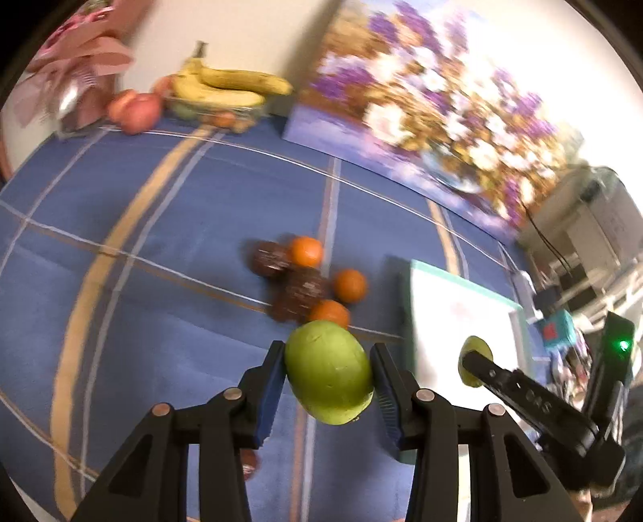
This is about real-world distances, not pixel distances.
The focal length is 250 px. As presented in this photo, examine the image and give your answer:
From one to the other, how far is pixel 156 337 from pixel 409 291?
0.863ft

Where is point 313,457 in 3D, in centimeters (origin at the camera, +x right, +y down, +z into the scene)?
(-1.0, 15.0, 17.3)

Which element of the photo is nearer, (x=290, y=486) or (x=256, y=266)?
(x=290, y=486)

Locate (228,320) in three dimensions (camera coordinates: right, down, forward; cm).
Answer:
(-8.5, 3.4, 20.6)

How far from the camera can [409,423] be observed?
0.212 feet

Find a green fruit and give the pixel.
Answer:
(328, 378)

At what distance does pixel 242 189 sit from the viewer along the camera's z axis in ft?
0.919

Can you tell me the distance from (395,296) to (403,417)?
233 millimetres

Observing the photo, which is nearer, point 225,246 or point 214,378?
point 214,378

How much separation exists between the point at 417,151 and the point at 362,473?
47.6 cm

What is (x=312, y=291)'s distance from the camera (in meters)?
0.208

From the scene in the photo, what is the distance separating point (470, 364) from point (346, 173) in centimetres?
33.1

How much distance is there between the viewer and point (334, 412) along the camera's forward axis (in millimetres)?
96

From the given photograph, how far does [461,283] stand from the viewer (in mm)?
320

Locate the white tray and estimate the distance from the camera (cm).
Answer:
[454,297], 33.0 cm

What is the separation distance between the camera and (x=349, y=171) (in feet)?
1.252

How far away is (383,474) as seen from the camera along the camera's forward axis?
18.2cm

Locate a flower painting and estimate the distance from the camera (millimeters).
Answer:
[425,100], 304 millimeters

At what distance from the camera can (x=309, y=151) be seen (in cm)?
37.3

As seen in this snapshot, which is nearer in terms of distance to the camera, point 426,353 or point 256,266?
point 256,266
